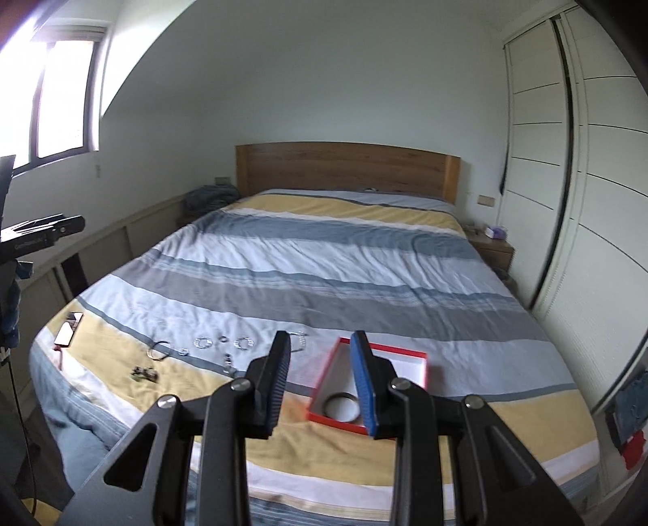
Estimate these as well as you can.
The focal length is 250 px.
How much distance separates the camera from the point at (x=449, y=202)?
=> 173cm
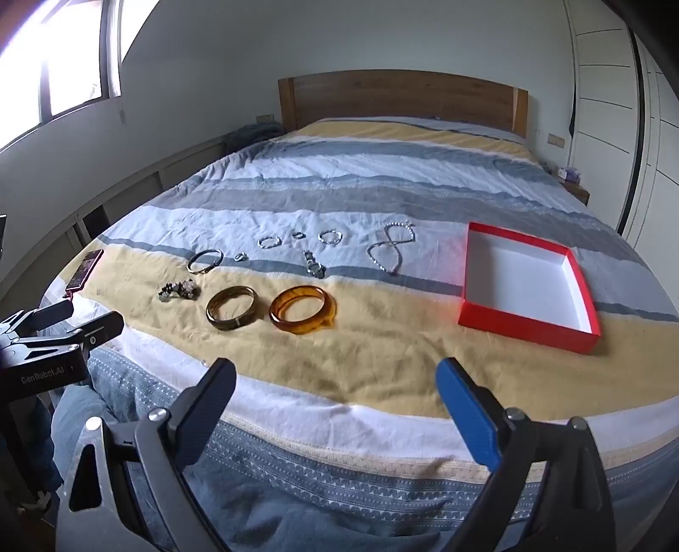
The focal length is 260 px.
How much distance separates the camera from the point at (x=392, y=322)?
=> 29cm
